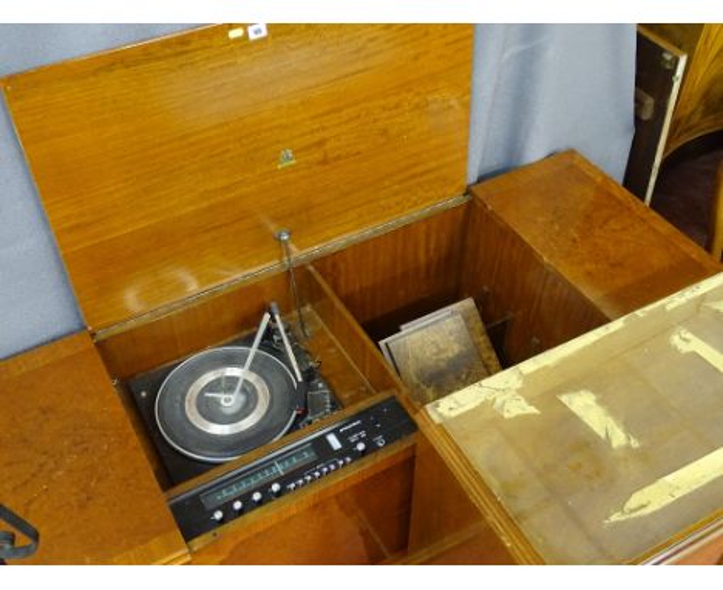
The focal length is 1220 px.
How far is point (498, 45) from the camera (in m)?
2.36
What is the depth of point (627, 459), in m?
1.94
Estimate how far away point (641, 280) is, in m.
2.31
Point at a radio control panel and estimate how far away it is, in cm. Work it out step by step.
Pixel: (289, 467)
Edge pixels: (178, 522), (407, 414)
Apparent size = √((407 - 178)² + (522 - 414)²) = 253 px
Real size ≈ 44.0 cm
Depth = focal length × real size / apparent size = 1220 × 44.0 / 253 = 212.2 cm
